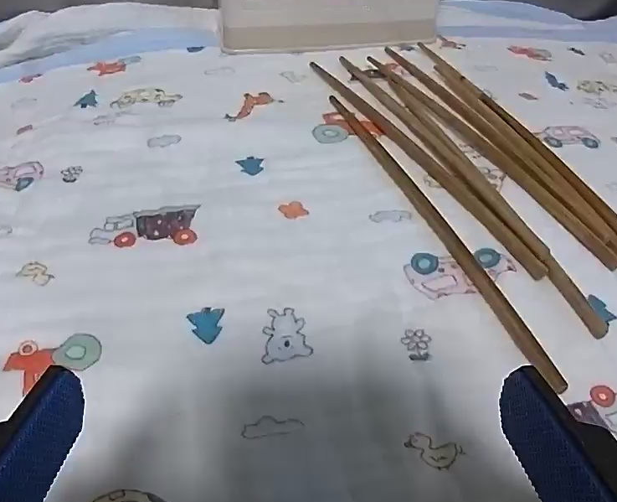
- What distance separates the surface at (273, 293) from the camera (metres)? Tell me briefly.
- Measured from the camera, the surface at (273, 293) is 0.225 metres away.
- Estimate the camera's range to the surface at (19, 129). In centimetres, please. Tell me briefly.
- The distance between the lens and the surface at (19, 129) is 31.3 centimetres.
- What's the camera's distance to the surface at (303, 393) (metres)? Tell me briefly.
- The surface at (303, 393) is at a depth of 0.192 metres.
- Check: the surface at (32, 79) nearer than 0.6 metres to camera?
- yes
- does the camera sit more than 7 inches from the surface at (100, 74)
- yes
